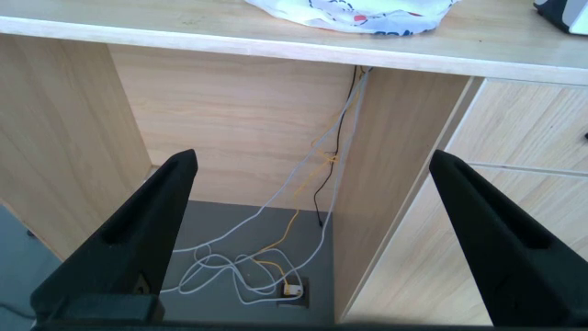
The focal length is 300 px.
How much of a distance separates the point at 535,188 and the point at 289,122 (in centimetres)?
61.1

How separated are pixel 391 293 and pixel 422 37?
51.3 centimetres

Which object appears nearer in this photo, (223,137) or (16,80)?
(16,80)

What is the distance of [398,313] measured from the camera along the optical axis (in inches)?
27.25

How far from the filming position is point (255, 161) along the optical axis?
985 mm

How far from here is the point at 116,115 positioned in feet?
2.620

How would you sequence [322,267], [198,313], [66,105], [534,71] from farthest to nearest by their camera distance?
1. [322,267]
2. [198,313]
3. [66,105]
4. [534,71]

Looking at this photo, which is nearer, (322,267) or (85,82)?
(85,82)

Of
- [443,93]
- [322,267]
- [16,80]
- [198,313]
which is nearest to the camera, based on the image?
[443,93]

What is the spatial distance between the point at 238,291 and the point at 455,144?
2.706 feet

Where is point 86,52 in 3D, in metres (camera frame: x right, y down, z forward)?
(-0.476, -0.265, 0.672)

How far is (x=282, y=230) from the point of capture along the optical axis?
1081mm

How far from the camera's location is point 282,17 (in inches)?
12.37

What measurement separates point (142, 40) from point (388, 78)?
0.434 meters

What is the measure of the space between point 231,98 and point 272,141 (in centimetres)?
17.8

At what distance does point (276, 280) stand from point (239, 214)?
0.928 feet

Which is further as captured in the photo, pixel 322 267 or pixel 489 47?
pixel 322 267

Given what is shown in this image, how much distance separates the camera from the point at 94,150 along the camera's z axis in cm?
72.2

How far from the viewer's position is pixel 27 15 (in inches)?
10.98

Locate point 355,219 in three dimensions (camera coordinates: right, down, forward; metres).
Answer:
(0.151, 0.126, 0.753)

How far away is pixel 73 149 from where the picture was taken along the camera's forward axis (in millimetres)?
651

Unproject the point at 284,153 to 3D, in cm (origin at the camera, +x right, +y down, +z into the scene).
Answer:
(-3.4, -5.0, 94.8)

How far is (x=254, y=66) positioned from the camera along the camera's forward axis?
0.754 m
